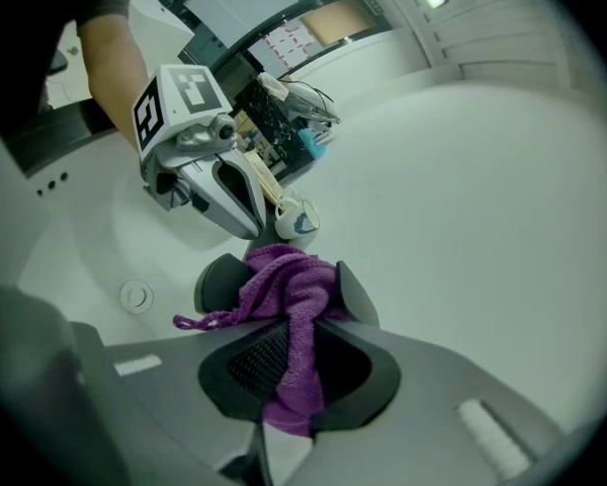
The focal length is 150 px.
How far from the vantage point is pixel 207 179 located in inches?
5.03

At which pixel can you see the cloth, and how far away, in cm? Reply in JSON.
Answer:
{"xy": [295, 336], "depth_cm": 8.9}

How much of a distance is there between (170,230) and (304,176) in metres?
0.630

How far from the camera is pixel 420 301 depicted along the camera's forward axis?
0.512ft

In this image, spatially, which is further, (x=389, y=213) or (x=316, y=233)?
(x=316, y=233)

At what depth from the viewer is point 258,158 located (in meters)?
0.366

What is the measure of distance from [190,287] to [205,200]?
222mm

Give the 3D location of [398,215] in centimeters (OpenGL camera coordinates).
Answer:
(17.9, 5.2, -25.9)

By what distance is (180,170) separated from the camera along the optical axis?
0.355 ft

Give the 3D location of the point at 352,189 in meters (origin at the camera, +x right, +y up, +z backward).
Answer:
(0.138, 0.149, -0.403)

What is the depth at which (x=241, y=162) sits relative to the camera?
6.63 inches

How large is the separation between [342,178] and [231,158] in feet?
1.335

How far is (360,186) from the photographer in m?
0.388

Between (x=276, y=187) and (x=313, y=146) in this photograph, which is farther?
(x=313, y=146)

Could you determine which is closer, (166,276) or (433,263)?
(433,263)

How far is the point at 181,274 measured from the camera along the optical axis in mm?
252

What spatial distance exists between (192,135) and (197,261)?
0.834 feet

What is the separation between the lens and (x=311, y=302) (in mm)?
97
